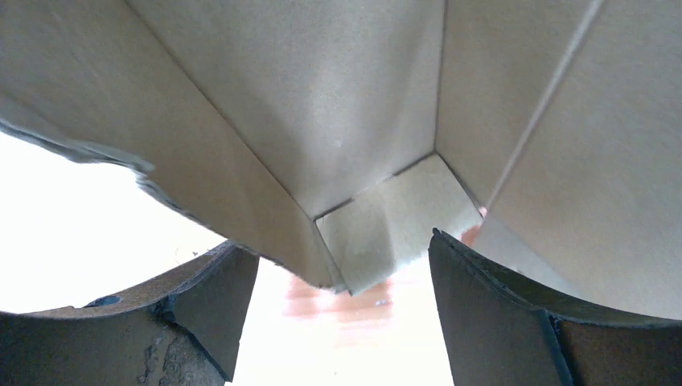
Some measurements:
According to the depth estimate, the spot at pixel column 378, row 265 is 19.9 cm from the camera.
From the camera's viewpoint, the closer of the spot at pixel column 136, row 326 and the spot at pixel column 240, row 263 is the spot at pixel column 136, row 326.
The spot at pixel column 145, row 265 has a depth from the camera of 21.7 cm.
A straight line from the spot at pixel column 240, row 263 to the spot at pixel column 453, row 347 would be 7.8 cm long.
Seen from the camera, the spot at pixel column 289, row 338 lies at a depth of 21.2 cm.
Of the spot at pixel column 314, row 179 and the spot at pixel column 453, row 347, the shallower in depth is the spot at pixel column 453, row 347.
